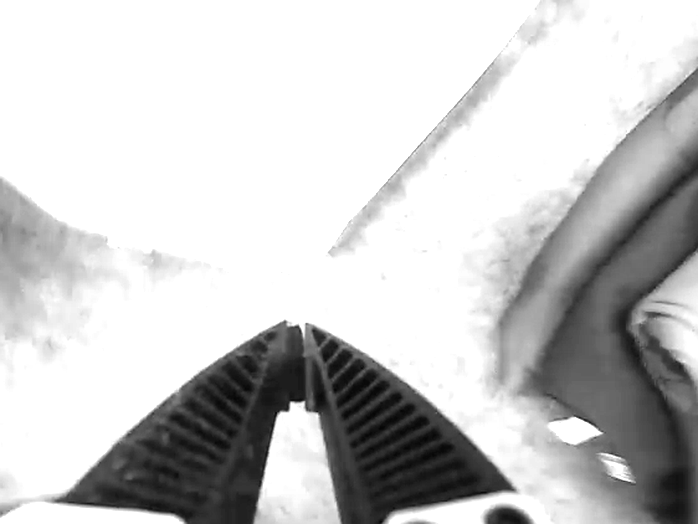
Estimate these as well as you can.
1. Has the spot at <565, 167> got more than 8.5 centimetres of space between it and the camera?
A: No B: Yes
B: Yes
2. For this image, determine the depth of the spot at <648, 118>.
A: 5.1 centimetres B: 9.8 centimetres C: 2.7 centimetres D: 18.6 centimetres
D: 18.6 centimetres
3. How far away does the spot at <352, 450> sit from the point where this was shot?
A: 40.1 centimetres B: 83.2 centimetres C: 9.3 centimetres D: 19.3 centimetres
C: 9.3 centimetres
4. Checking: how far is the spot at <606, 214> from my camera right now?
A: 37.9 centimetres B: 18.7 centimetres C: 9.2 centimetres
B: 18.7 centimetres
